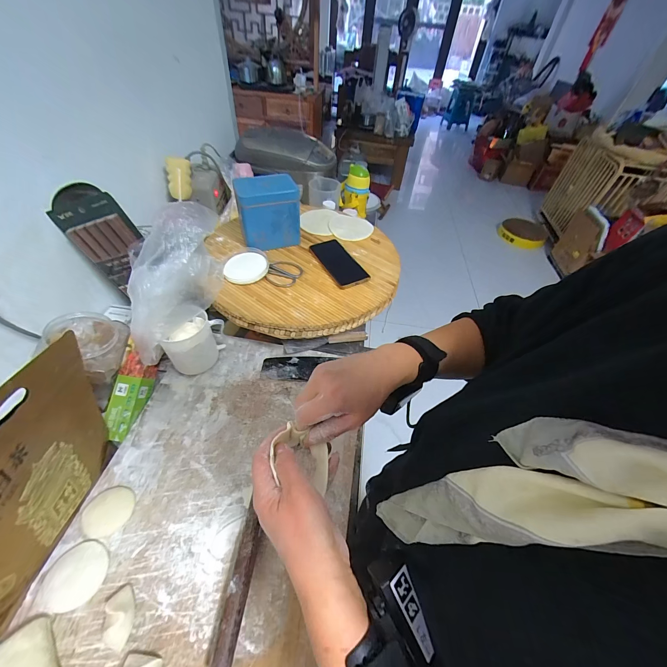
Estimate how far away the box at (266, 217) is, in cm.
67.7
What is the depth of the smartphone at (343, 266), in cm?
67.2
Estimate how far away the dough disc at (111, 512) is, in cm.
42.1
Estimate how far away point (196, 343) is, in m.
0.53
